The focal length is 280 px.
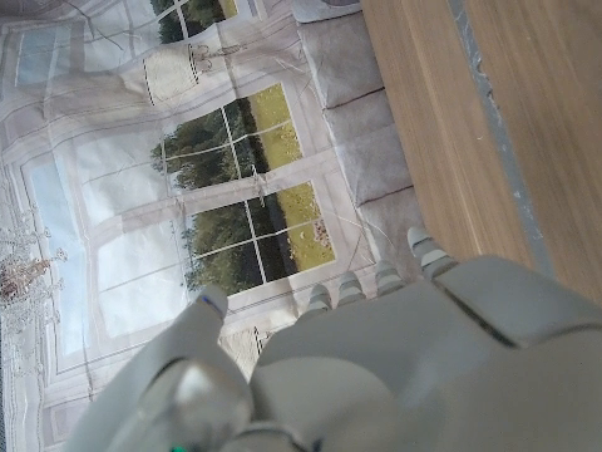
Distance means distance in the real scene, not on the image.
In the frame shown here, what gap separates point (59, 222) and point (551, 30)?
740mm

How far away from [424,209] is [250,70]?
1.384 ft

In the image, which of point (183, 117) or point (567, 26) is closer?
point (567, 26)

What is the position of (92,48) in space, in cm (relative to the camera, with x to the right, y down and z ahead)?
(-47.3, -37.0, 66.3)

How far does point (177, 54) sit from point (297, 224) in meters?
0.439

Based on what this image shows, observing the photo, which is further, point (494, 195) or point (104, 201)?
point (104, 201)

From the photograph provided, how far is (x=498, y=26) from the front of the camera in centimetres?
20.8

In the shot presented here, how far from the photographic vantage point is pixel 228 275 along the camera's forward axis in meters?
0.473

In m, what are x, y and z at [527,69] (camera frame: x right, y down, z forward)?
(0.158, -0.100, 0.191)

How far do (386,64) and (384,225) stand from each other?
25.4 cm

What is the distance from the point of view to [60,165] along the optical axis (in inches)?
22.39

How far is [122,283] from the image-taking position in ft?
1.619

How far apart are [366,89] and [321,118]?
100mm

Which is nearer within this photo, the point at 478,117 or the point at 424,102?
the point at 478,117

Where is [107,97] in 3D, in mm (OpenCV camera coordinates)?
(-404, -246, 607)

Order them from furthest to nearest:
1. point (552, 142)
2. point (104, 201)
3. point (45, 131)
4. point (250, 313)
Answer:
point (45, 131) > point (104, 201) > point (250, 313) > point (552, 142)

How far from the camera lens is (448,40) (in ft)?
0.913

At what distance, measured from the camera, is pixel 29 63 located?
0.651 metres

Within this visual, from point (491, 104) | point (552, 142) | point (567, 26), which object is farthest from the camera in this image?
point (491, 104)

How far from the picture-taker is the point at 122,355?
48.2 centimetres

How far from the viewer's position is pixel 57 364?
532 mm

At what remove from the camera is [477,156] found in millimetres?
277

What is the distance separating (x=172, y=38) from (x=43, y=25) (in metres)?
0.346
